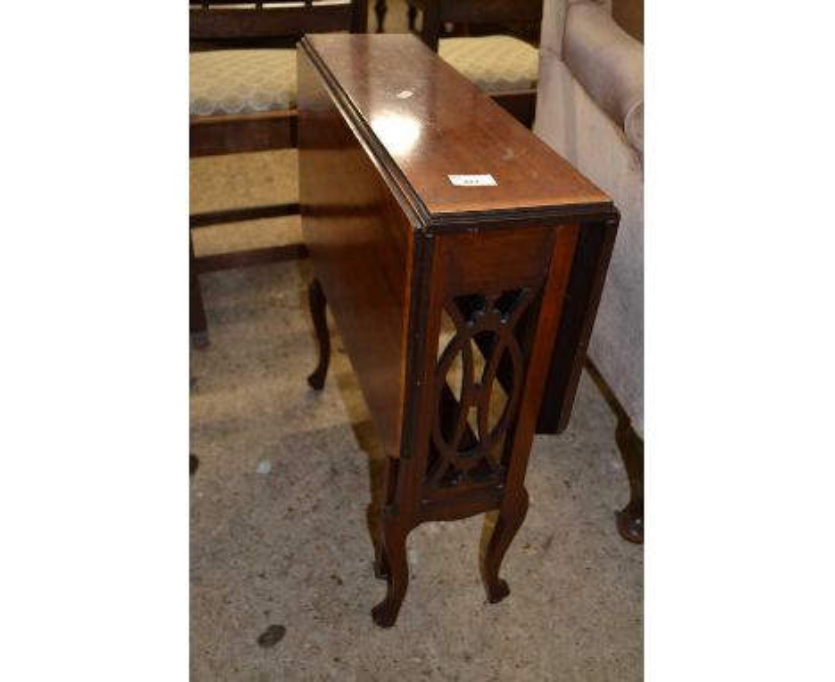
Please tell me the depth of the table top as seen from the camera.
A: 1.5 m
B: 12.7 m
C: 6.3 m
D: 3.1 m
A: 1.5 m
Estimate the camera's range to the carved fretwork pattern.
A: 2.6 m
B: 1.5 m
B: 1.5 m
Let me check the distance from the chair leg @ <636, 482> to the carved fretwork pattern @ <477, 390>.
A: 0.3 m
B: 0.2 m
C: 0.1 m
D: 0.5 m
D: 0.5 m
